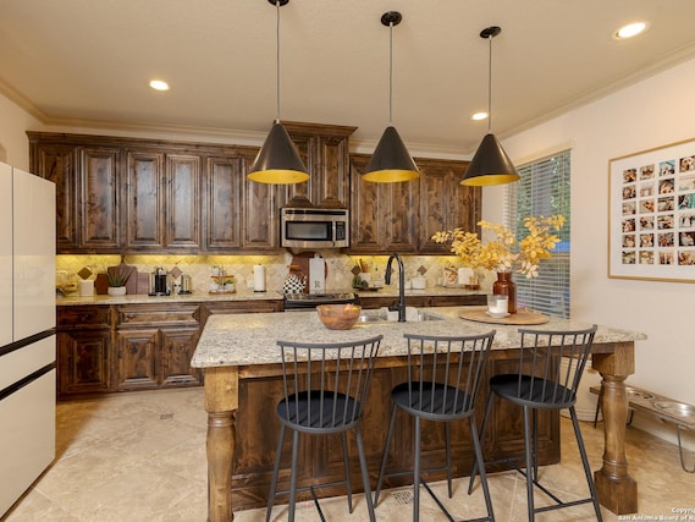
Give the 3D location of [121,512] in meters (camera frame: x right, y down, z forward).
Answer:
(-1.22, 1.36, 2.07)

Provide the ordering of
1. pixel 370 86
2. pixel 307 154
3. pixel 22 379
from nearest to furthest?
pixel 22 379 < pixel 370 86 < pixel 307 154

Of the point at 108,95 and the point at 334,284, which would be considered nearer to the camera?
the point at 108,95

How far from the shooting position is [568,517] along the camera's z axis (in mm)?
2083

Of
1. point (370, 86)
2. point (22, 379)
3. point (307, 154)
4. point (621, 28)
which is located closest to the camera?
point (22, 379)

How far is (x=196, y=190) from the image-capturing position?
13.7 feet

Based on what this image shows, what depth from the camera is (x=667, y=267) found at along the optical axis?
2.97m

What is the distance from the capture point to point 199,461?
2.61m

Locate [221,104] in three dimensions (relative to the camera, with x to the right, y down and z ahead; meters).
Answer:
(-1.19, -1.47, 3.63)

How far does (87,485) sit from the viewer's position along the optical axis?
2.29 metres

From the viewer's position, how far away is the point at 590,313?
142 inches

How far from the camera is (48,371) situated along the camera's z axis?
7.84ft

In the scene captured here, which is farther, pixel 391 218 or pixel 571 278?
pixel 391 218

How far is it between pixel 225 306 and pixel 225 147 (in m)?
1.73

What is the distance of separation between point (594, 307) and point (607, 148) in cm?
139

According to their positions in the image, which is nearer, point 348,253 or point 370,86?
point 370,86

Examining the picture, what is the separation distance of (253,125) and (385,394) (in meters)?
3.20

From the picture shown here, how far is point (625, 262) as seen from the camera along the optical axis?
3277 millimetres

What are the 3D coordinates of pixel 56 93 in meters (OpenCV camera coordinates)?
(-2.55, -1.47, 3.33)

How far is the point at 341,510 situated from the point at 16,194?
96.4 inches

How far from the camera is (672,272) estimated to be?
2.94m

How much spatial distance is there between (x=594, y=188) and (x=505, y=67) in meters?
1.40

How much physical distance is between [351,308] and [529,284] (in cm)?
310
